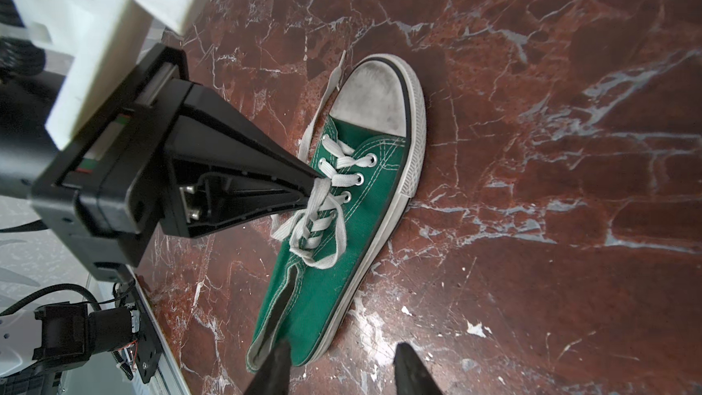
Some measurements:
### How far apart sideways are the gripper tips and the shoe at 364,213, and in what direction? (in cm)
2.2 cm to the right or so.

### Distance from the jaw tips to the shoe at 364,213 along the approach axis? (in cm)
Still 12.3 cm.

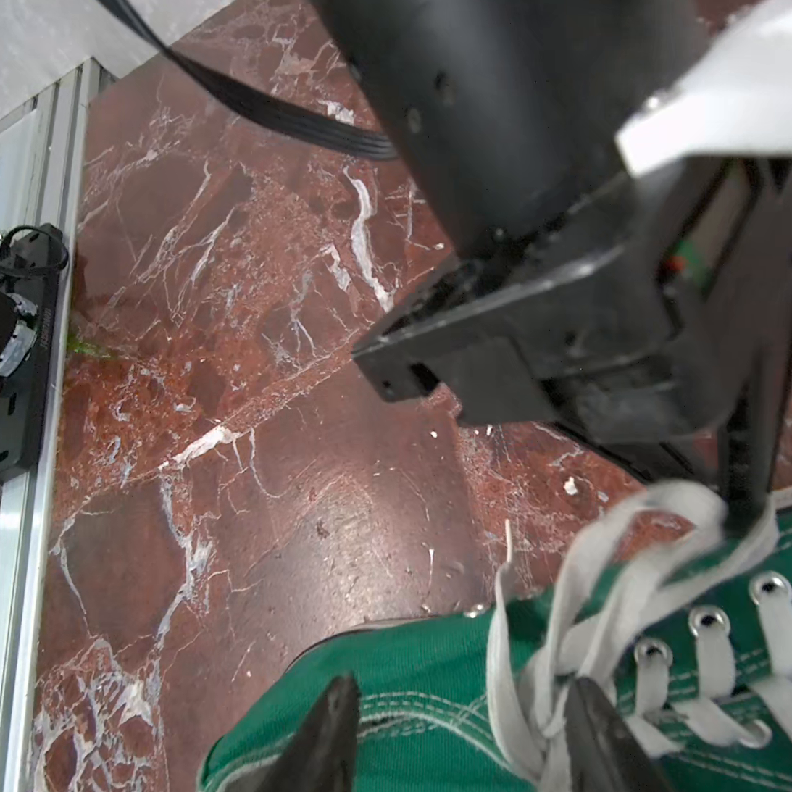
### How far apart sideways are the gripper tips and the knot at 546,722, and in what direction? (in cm)
2.3 cm to the right or so.

### Distance from the jaw tips to the knot at 546,722 along the approach axis? (in cm)
Still 1.4 cm.

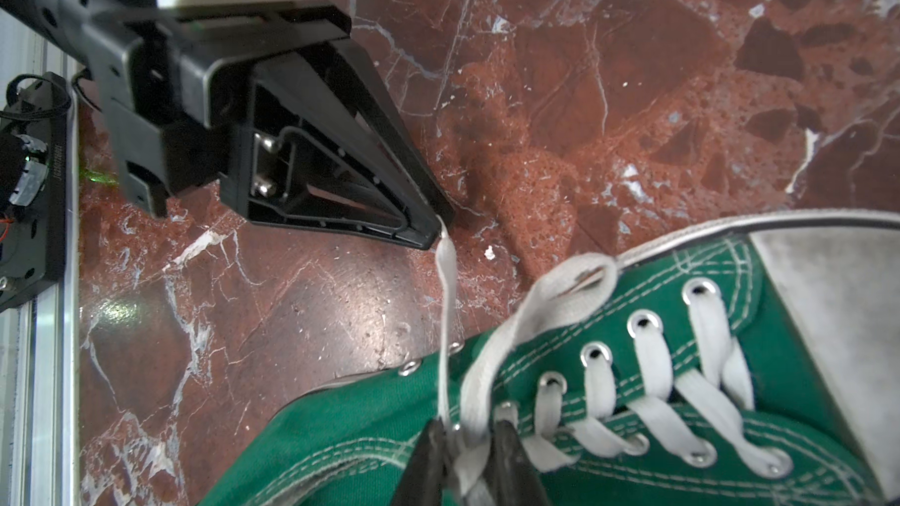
### How far apart sideways are the gripper tips and the scuffed white rubber toe cap at 856,314, and in what direction? (in cm)
10.5 cm to the right or so.

### Distance from the jaw tips to the scuffed white rubber toe cap at 856,314 along the approach axis? (in cm)
Still 0.9 cm.

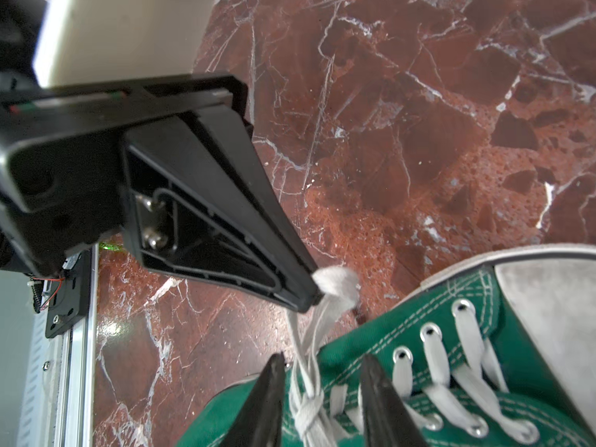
### How far apart sideways are the gripper tips and the knot at 310,408, and in what direction? (in cm)
0.3 cm to the left or so.

